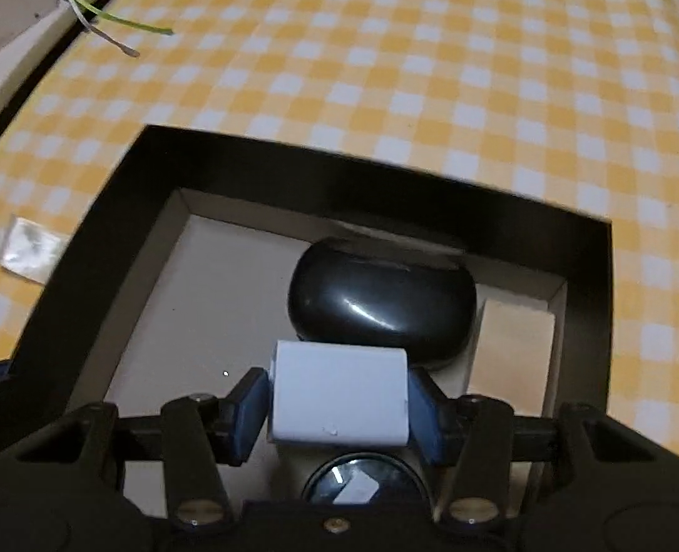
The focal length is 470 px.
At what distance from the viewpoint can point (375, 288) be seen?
7.18 inches

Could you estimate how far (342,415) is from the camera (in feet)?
0.419

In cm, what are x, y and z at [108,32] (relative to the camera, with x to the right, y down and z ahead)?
(-20.1, -20.9, 32.7)

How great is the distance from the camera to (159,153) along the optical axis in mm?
194

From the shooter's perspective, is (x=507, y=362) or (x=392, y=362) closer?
(x=392, y=362)

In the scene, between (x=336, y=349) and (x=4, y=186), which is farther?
(x=4, y=186)

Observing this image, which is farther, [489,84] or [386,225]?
[489,84]

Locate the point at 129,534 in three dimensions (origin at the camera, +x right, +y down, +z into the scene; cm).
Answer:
(-2.7, 3.3, 4.9)

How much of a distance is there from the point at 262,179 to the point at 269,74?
0.131 meters

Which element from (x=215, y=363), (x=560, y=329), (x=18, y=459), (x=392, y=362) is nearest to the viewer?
(x=18, y=459)

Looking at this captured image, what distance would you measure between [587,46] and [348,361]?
0.300 metres

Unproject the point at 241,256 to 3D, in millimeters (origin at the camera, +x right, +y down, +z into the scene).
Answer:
(-47, -9, 221)

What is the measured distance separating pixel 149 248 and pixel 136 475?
105mm

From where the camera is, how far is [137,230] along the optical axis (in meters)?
0.197

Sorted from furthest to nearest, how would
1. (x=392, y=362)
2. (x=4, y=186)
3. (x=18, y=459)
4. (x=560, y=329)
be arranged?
(x=4, y=186)
(x=560, y=329)
(x=392, y=362)
(x=18, y=459)

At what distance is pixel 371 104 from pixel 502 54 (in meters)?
0.105

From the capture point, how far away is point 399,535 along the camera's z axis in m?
0.053

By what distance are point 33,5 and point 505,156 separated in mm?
437

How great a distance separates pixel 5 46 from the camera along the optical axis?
0.327m

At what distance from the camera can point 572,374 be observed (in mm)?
152

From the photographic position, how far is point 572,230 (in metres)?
0.155

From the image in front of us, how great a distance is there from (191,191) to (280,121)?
79 millimetres

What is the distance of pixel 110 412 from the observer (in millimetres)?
85
